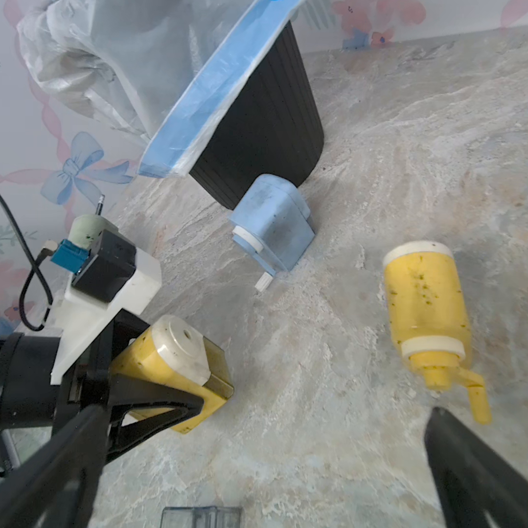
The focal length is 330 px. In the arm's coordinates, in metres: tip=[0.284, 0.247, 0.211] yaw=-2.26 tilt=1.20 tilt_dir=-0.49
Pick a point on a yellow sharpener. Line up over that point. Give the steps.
Yellow sharpener: at (186, 344)
Where the gripper would land: (395, 488)
Error right in the picture ≈ -0.122 m
Error up in the picture ≈ 0.080 m
Picture right, in the arm's axes = (cos(yaw), sin(yaw)) = (cos(-2.26), sin(-2.26)) = (-0.636, -0.772)
Picture up, in the arm's axes = (-sin(yaw), cos(yaw)) = (0.772, -0.636)
Move = error right * picture right + error up * picture up = -0.122 * (-0.636, -0.772) + 0.080 * (0.772, -0.636) = (0.139, 0.043) m
Goal = tip + move = (0.284, 0.247) + (0.139, 0.043) = (0.423, 0.290) m
Distance to move = sqrt(0.139^2 + 0.043^2) = 0.145 m
Lined up before moving (within 0.02 m)? 0.145 >= 0.02, so no
